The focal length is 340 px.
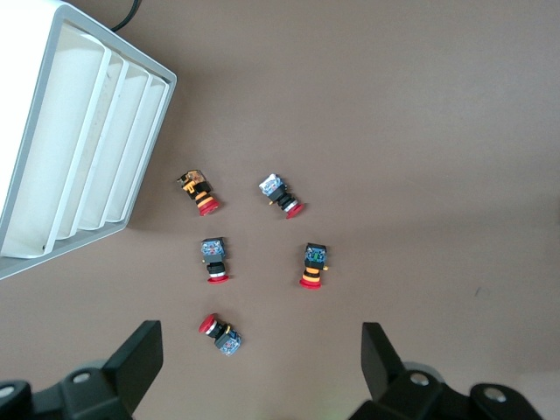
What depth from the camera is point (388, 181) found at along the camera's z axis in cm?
58.3

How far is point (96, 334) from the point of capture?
0.655 metres

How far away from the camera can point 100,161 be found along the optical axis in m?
0.463

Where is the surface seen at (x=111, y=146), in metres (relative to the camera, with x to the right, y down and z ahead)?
(-0.240, -0.094, 0.472)

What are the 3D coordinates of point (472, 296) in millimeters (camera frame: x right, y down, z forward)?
(345, 149, 610)

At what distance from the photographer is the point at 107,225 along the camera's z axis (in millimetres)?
555

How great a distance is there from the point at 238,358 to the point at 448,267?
42.6 cm

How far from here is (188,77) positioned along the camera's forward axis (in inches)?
22.40

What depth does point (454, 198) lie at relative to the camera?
1.914ft

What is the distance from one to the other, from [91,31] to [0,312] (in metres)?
0.610

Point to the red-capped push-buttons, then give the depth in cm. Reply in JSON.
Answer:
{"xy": [215, 258], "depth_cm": 59.8}

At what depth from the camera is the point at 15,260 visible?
369mm

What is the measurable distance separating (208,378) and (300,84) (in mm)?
574

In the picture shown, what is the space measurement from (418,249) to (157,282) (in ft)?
1.575

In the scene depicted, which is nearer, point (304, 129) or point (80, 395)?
point (80, 395)

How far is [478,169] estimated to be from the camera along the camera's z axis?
0.574 meters

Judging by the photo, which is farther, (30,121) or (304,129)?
(304,129)

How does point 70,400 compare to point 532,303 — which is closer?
point 70,400
